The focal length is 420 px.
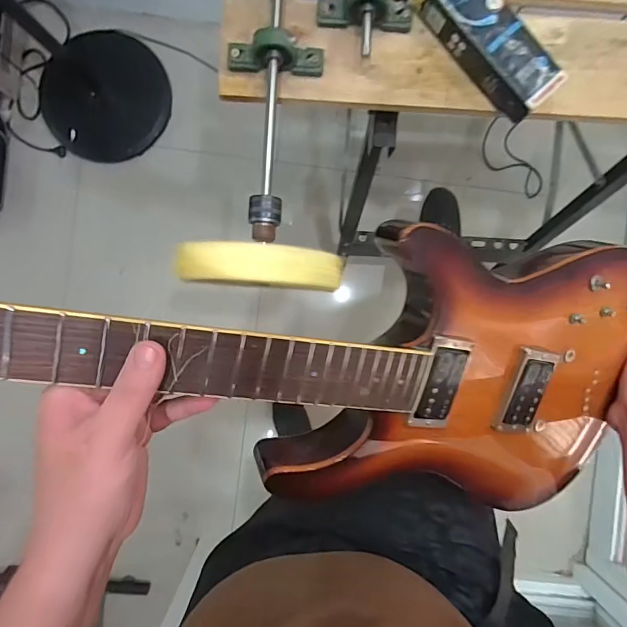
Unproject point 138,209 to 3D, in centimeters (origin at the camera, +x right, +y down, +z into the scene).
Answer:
(-55.8, -33.1, 135.0)

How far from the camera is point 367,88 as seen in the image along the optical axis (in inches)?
22.08

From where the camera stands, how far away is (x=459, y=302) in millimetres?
368

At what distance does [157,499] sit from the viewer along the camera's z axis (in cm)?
136.1

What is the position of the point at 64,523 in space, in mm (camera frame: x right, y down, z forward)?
(-146, 123, 249)

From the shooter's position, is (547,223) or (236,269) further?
(547,223)

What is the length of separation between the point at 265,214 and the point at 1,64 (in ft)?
4.154

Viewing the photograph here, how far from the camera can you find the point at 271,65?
53.1 cm

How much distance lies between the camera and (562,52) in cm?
56.8

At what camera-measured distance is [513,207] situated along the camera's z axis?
4.350 ft

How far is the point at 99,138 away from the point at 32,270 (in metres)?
0.464

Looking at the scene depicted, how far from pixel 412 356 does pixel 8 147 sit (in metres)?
1.517

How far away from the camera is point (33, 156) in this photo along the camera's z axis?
1.325m

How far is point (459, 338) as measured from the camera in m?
0.378

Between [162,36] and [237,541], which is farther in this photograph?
[162,36]

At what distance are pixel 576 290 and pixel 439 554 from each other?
31.4cm

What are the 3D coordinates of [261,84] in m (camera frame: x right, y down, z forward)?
(-0.068, -0.303, 0.560)

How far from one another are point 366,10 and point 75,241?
46.41 inches

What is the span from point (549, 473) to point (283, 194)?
3.468 feet

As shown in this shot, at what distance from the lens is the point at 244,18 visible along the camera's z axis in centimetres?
55.6

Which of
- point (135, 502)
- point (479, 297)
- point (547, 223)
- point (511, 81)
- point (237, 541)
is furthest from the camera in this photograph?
point (547, 223)

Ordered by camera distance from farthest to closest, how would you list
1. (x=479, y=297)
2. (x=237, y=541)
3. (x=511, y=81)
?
(x=237, y=541) > (x=511, y=81) > (x=479, y=297)
